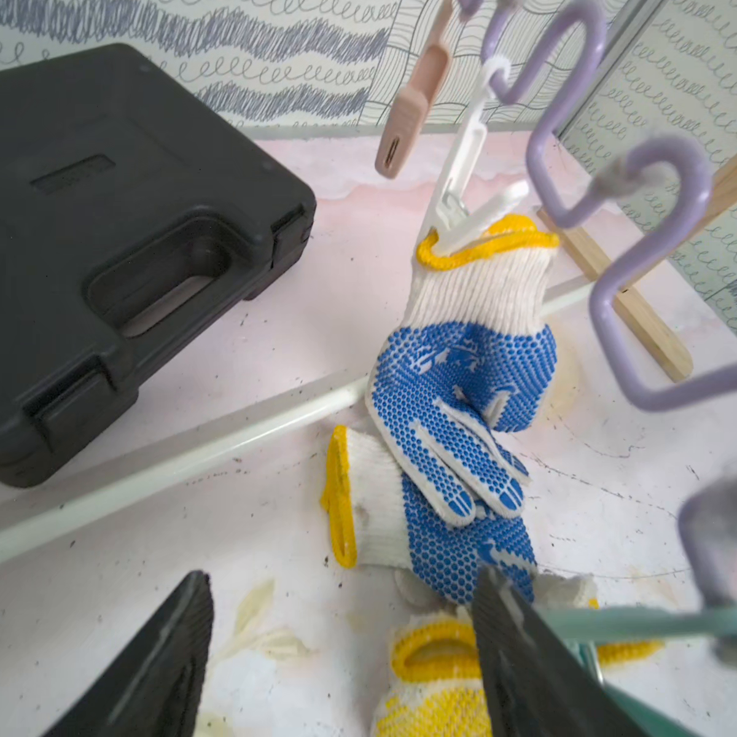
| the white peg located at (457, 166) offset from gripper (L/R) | 4.6 cm to the right |
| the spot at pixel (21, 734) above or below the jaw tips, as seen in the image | below |
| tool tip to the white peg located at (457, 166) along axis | 11.8 cm |
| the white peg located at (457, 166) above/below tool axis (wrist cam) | 7.7 cm up |
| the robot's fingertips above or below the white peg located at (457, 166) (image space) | below |
